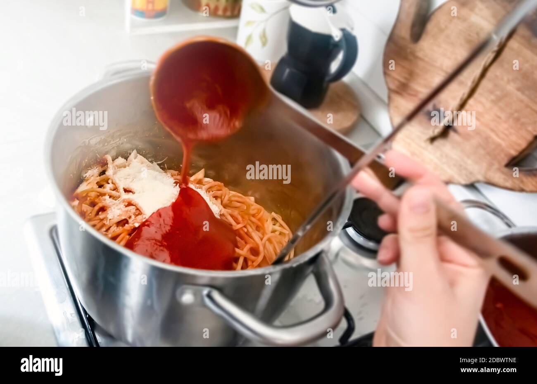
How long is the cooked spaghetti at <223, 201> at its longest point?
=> 20.4 centimetres
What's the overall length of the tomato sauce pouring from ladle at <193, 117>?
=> 19.5 centimetres
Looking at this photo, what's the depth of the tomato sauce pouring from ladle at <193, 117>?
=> 58.2 centimetres
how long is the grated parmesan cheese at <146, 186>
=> 11.1 centimetres
